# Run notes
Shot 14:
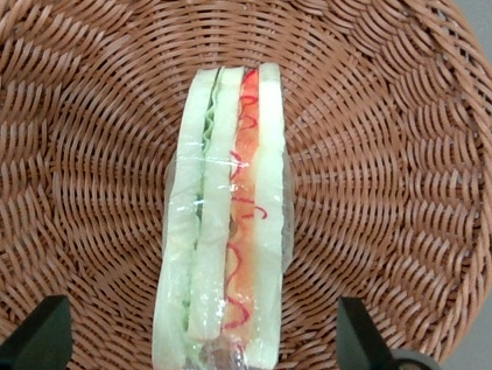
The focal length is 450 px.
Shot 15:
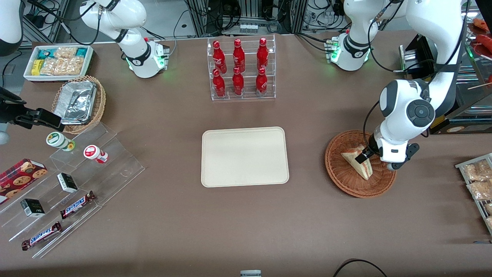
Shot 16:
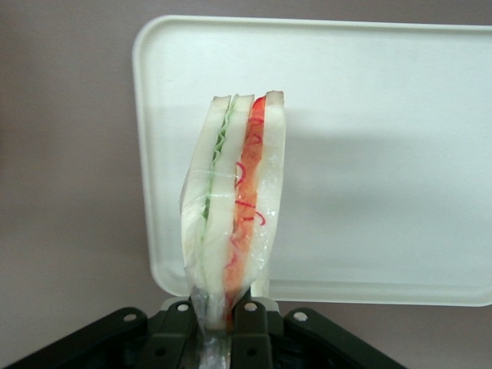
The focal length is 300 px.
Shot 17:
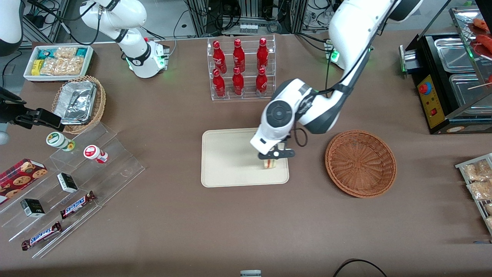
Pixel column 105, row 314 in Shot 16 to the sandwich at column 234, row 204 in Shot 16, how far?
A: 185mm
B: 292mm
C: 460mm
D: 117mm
B
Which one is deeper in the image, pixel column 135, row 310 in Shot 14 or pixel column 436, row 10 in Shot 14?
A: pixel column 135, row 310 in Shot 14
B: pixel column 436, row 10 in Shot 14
A
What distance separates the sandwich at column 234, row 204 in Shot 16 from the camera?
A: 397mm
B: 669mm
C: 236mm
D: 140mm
D
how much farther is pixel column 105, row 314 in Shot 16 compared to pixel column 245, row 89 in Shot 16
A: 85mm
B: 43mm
A
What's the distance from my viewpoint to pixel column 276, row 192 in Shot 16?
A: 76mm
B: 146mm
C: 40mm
B
